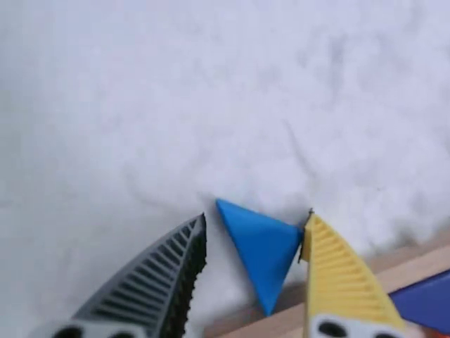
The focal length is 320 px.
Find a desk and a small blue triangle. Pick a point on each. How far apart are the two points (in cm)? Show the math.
Desk: at (211, 105), depth ≈ 11.3 cm
Small blue triangle: at (262, 246), depth ≈ 11.1 cm
Difference in the image plane ≈ 5.2 cm
Depth difference = 11.3 - 11.1 = 0.2 cm
Total distance = √(difference in the image plane² + depth difference²) = √(5.2² + 0.2²) = 5.2 cm
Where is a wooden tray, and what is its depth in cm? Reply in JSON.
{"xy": [422, 263], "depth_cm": 11.4}
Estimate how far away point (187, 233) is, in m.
0.11
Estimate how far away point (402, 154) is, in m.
0.12
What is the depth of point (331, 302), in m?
0.09
